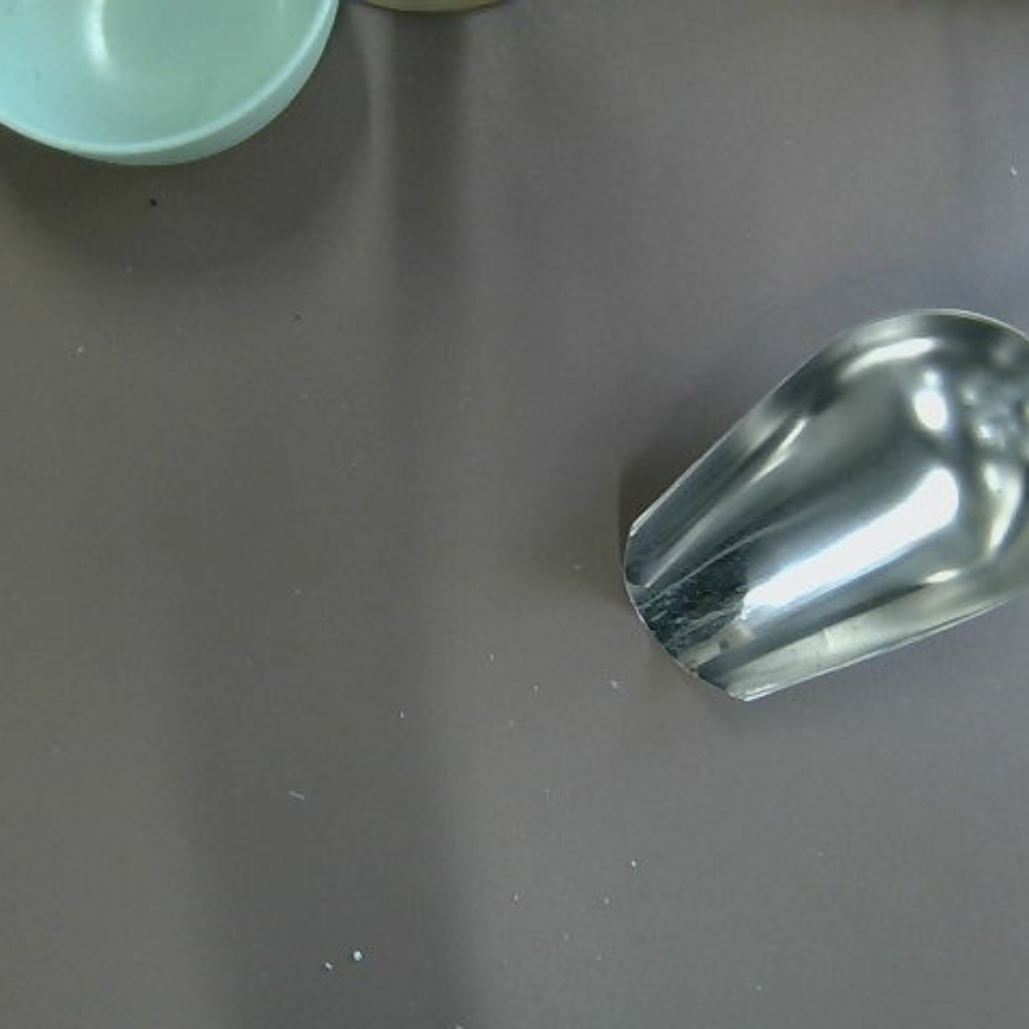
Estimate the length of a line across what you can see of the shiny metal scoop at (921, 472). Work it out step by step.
True size ≈ 10.0 cm
Opposite edges: (860, 326), (979, 611)
Apparent size = √((979 − 860)² + (611 − 326)²) = 309 px
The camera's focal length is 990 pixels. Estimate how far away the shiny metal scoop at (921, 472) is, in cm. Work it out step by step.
Depth = focal length × true size / apparent size = 990 × 10.0 / 309 = 32.0 cm
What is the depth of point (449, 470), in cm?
34.9
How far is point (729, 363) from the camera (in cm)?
34.7
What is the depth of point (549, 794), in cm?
34.9
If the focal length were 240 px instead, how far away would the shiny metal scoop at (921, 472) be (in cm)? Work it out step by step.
Depth = focal length × true size / apparent size = 240 × 10.0 / 309 = 7.8 cm
